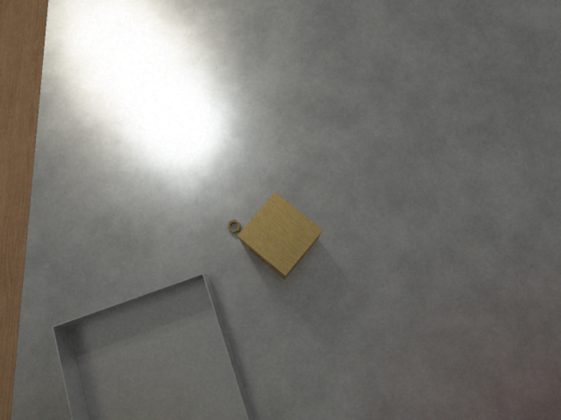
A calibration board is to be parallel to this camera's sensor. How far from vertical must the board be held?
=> 76 degrees
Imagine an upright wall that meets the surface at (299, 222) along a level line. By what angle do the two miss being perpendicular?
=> 0 degrees
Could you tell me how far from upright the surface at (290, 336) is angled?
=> 90 degrees
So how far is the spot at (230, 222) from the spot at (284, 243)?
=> 9.7 centimeters
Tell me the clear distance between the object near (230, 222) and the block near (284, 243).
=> 1.4 centimeters
